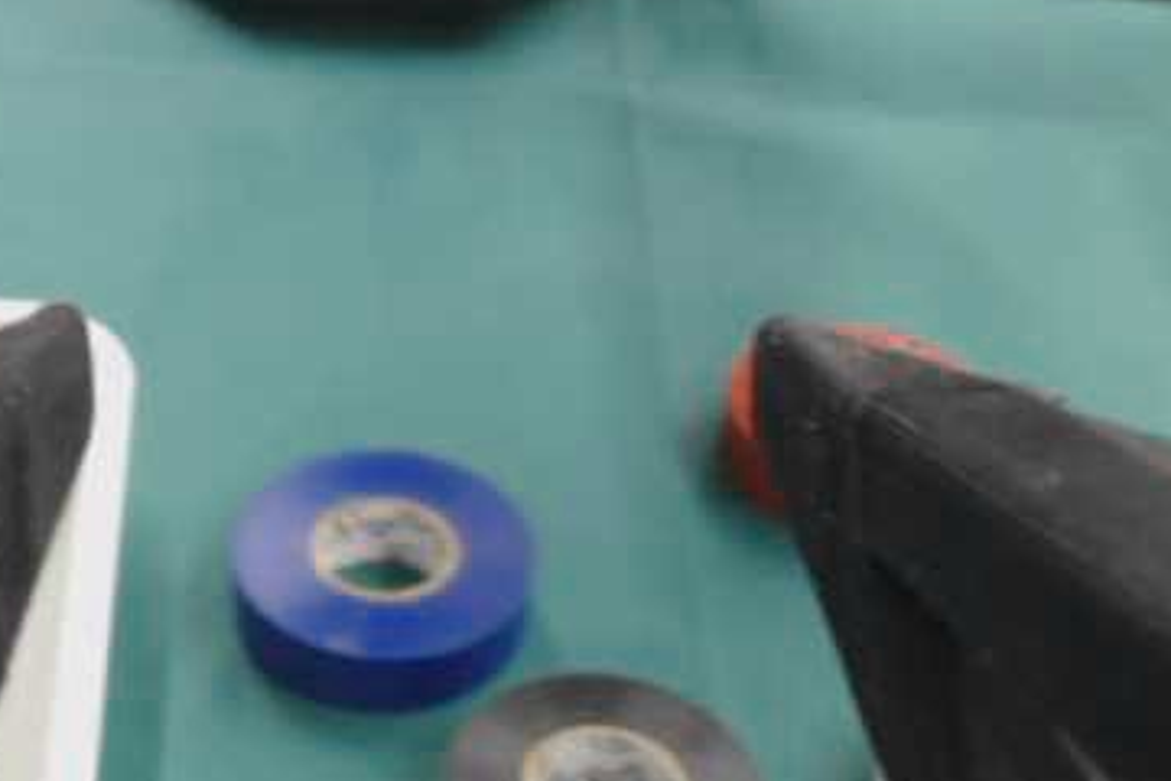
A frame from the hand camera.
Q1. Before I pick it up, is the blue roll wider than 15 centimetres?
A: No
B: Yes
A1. A

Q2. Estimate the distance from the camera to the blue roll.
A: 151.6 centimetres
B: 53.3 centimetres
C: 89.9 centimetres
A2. B

